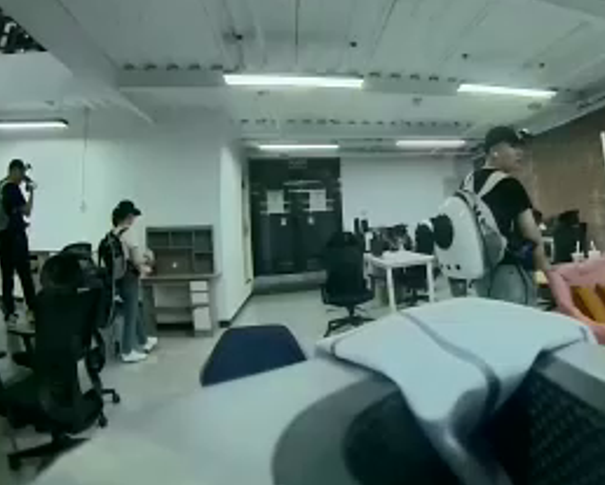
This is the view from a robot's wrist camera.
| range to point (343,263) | 422 centimetres |
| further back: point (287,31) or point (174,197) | point (174,197) |
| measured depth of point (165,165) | 482 centimetres |
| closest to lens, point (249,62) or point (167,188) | point (249,62) |
